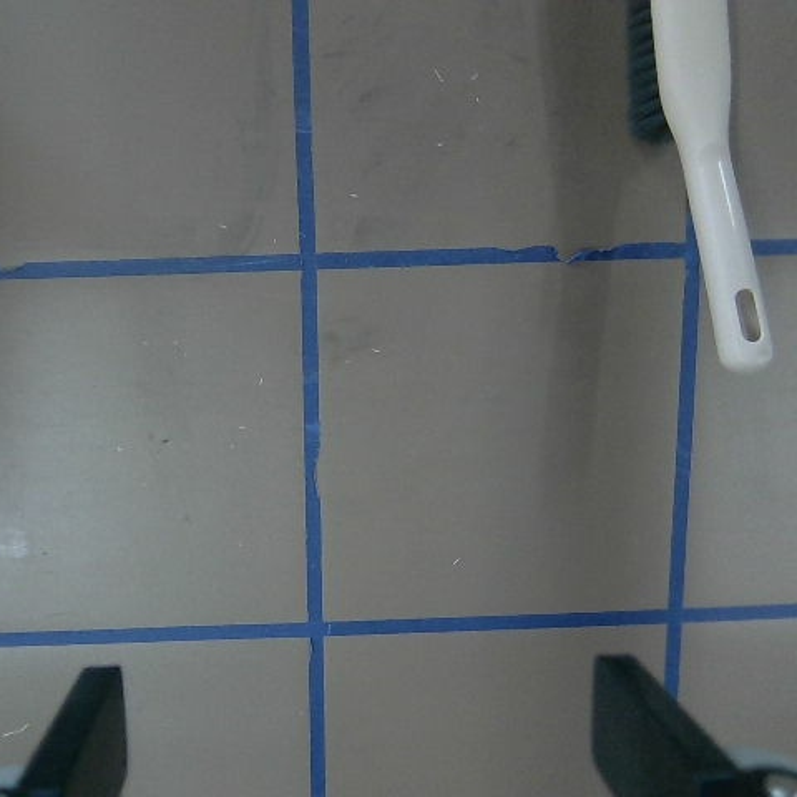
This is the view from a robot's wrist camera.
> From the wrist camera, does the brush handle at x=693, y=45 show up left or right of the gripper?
right
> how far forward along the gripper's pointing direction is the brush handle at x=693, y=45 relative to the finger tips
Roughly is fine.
roughly 27 centimeters
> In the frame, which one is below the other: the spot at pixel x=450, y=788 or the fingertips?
the spot at pixel x=450, y=788
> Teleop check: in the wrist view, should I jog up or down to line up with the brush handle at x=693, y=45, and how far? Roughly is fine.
22 centimeters up
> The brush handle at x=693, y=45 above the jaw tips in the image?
yes
